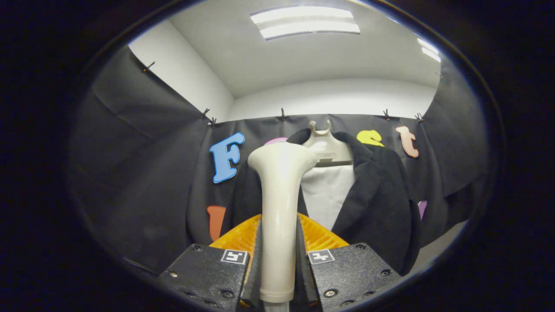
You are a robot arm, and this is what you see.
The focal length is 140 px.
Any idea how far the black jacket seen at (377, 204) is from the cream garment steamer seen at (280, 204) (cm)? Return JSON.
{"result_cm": 20.5}
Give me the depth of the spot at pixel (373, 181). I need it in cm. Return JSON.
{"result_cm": 22.4}
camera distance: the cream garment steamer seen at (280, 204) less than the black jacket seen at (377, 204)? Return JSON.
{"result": true}
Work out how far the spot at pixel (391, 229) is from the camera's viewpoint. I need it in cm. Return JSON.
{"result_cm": 17.2}
